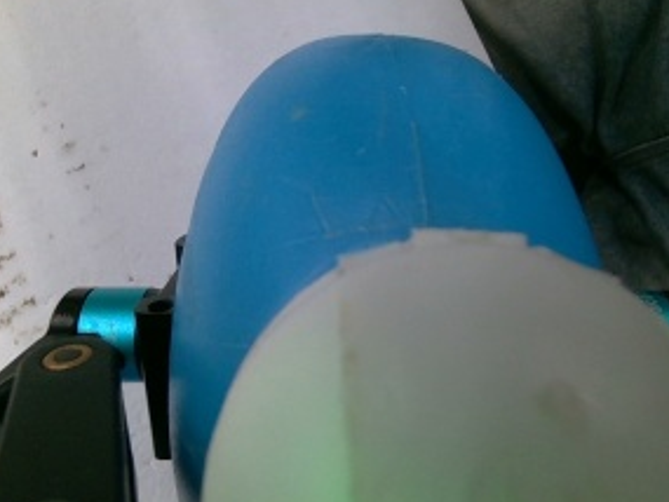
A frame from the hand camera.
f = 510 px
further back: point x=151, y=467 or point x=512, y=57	point x=512, y=57
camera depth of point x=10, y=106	8 inches
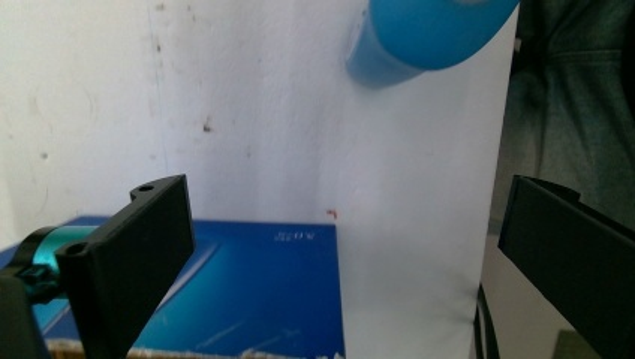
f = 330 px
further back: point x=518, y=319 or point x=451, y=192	point x=518, y=319
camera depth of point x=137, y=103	11 inches
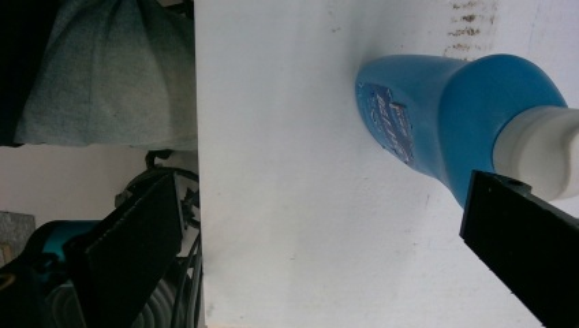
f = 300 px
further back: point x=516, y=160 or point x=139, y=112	point x=139, y=112
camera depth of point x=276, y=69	11 inches
